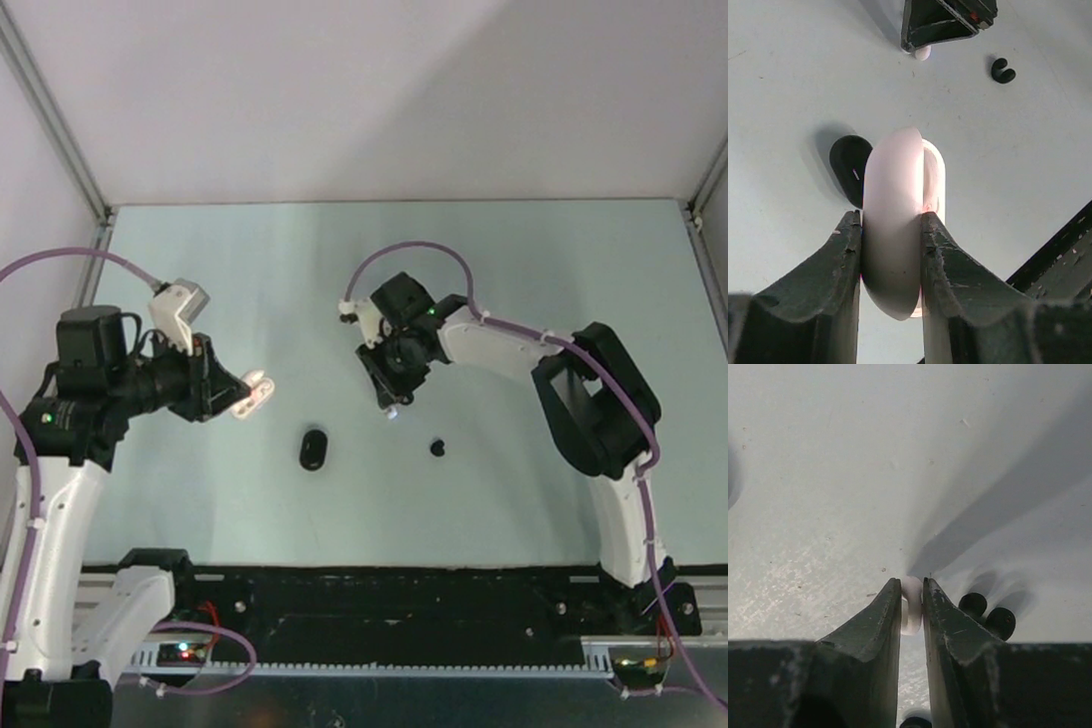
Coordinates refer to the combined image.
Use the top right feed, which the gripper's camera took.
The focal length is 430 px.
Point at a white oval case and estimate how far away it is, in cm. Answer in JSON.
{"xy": [900, 216], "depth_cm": 13.4}
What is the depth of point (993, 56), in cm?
45.5
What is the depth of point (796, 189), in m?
0.364
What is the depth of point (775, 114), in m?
0.366
